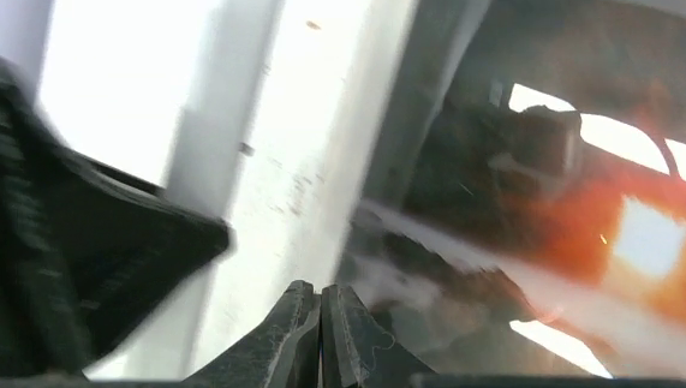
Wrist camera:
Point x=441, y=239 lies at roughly 22.6cm from the camera.
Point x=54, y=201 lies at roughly 14.6cm from the camera.
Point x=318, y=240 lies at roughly 27.5cm from the camera.
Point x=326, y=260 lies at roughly 27.1cm from the camera.
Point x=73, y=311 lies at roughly 15.6cm from the camera.
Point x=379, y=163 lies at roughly 25.2cm from the camera.
